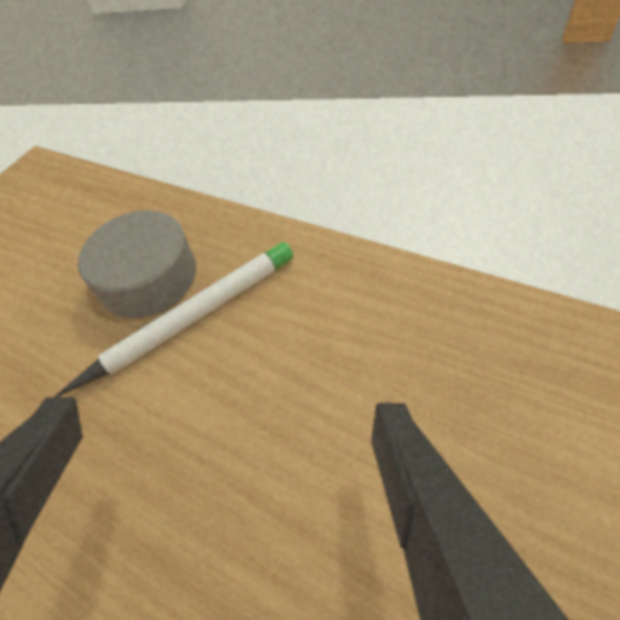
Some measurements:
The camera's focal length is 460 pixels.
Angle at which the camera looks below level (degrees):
54°
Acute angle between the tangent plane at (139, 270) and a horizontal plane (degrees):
0°
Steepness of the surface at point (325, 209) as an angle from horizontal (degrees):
0°
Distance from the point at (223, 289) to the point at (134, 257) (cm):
4.0 cm
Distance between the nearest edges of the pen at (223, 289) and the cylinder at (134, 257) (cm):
0.7 cm
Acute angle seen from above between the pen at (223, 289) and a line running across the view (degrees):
38°
